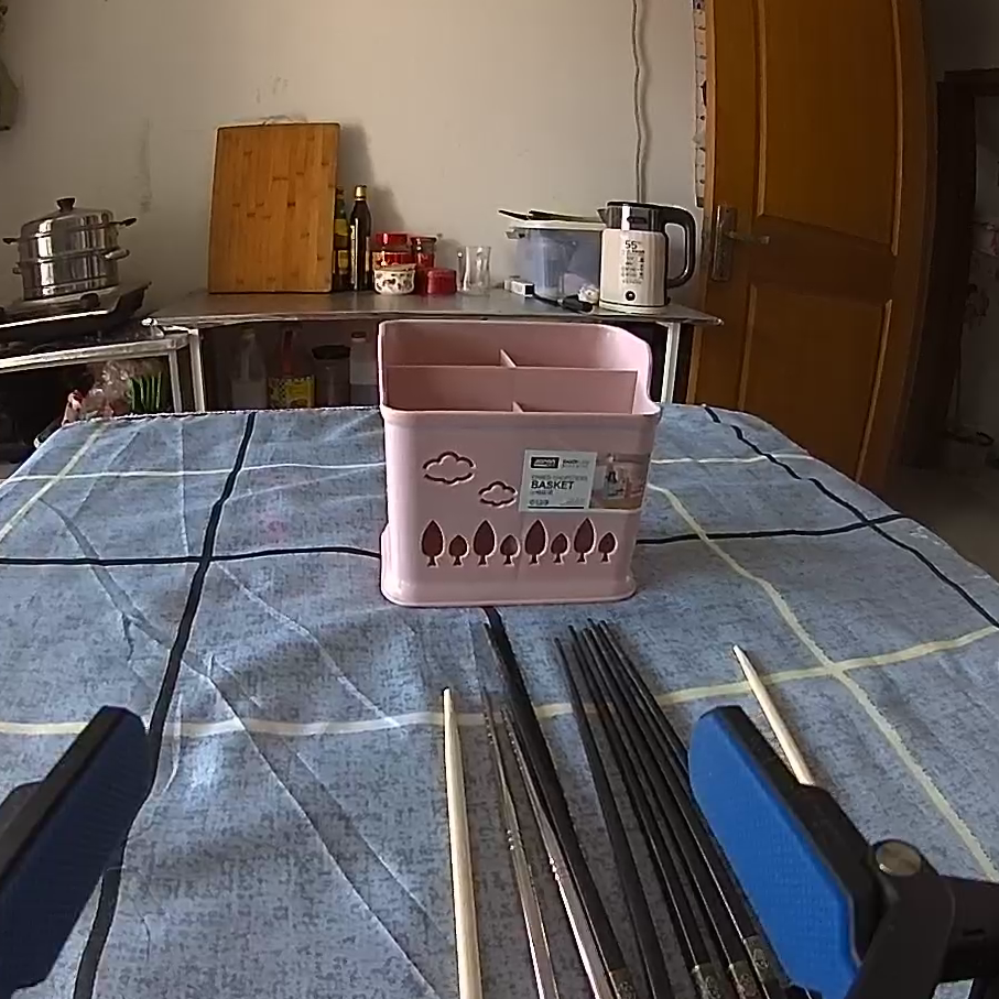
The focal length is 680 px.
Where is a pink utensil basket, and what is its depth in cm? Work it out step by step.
Location: (520, 435)
Opposite edges: (387, 463), (649, 459)
Size in pixels = sqrt((649 - 387)^2 + (463 - 459)^2) = 262 px
True size: about 13.8 cm
Depth = focal length * true size / size in pixels = 680 * 13.8 / 262 = 35.8 cm
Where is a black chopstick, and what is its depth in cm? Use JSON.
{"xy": [660, 992], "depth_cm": 16.1}
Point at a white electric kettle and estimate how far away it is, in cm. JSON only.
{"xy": [636, 247], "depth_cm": 126.7}
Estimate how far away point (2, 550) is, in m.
0.406
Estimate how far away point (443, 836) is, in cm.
22.7
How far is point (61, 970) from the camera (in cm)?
15.9
